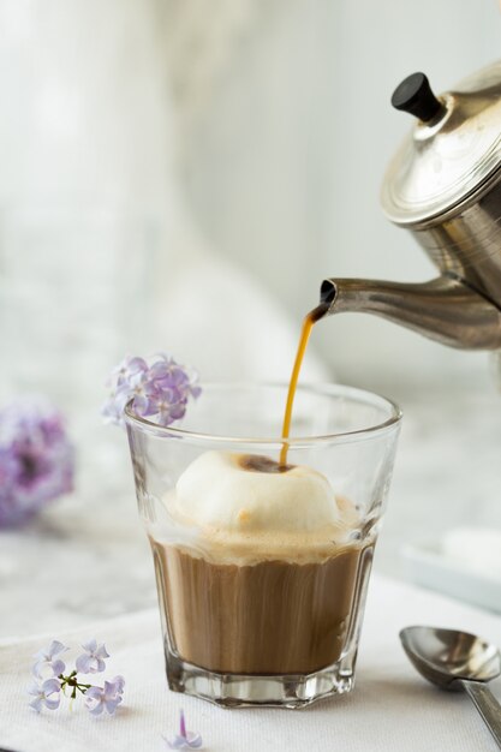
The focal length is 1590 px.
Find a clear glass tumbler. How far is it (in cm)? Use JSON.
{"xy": [270, 545], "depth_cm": 48.1}
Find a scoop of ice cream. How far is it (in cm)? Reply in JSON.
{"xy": [255, 495], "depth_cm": 47.9}
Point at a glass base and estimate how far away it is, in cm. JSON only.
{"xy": [260, 685], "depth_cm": 49.3}
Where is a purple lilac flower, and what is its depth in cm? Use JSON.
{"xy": [150, 389], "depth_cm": 51.2}
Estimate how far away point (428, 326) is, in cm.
54.9
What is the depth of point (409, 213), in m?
0.549
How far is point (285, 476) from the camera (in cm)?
48.3
